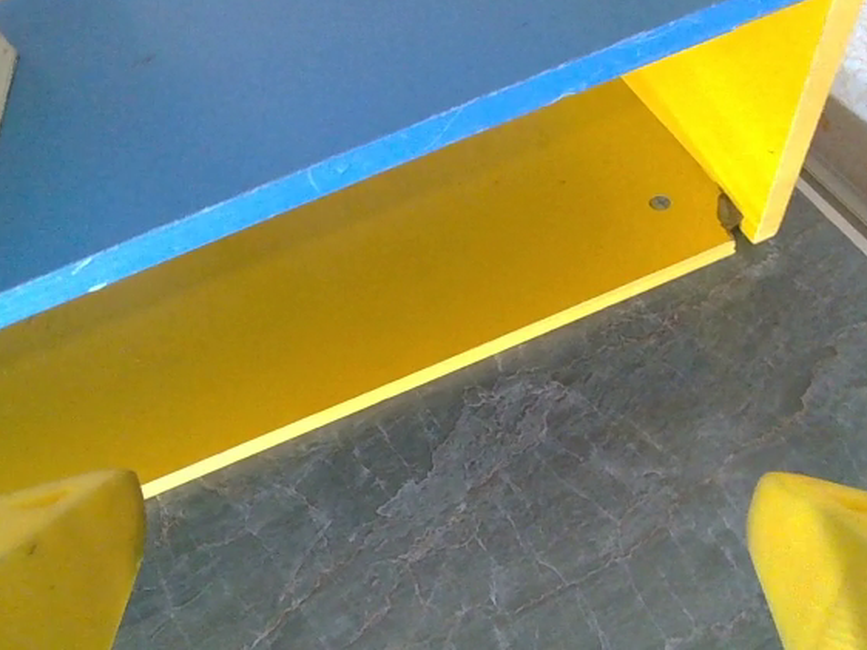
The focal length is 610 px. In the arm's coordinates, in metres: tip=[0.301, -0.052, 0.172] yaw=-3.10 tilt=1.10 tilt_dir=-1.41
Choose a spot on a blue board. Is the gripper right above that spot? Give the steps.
Blue board: pixel (263, 59)
Going straight down, the gripper lands at: (549, 624)
Gap right in the image: about -0.069 m
Gap up in the image: about 0.155 m
Image right, in the arm's axes = (cos(yaw), sin(yaw)) = (cos(-3.10), sin(-3.10)) = (-0.999, -0.042)
Image up, in the arm's axes = (-sin(yaw), cos(yaw)) = (0.042, -0.999)
Move = gap right * image right + gap up * image up = -0.069 * (-0.999, -0.042) + 0.155 * (0.042, -0.999) = (0.075, -0.152) m
Goal = tip + move = (0.301, -0.052) + (0.075, -0.152) = (0.376, -0.204) m
Length of the move = sqrt(0.075^2 + (-0.152)^2) = 0.169 m
Lined up (within 0.02 m)? 0.169 >= 0.02, so no
